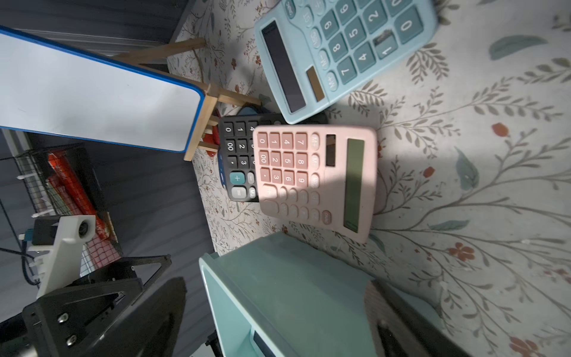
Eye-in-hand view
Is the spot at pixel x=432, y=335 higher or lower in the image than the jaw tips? Lower
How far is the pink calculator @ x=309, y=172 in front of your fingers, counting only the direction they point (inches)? Approx. 6.0 in
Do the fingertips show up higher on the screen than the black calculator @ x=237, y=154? No
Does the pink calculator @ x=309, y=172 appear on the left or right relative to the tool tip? Right
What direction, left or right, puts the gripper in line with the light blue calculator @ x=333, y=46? Right
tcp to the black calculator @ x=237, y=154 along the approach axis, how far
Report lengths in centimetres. Approx. 20.0 cm
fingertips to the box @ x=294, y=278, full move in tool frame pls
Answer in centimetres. 2.0 cm right, 12.9 cm down, 10.5 cm forward
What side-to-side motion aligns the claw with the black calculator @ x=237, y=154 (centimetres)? 5.7 cm left
